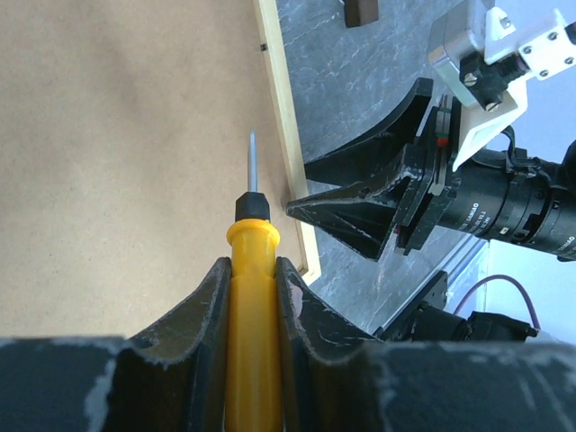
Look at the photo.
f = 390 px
1. Depth of the spot at pixel 287,61 from the viewer?
30 cm.
2. I need to know which is nearer the camera, the spot at pixel 469,19 or the spot at pixel 162,200.
The spot at pixel 469,19.
3. Which of these two is further from the camera: the spot at pixel 107,301, the spot at pixel 67,83?
The spot at pixel 107,301.
4. What depth does the camera see the spot at pixel 445,54 at?
19 cm.
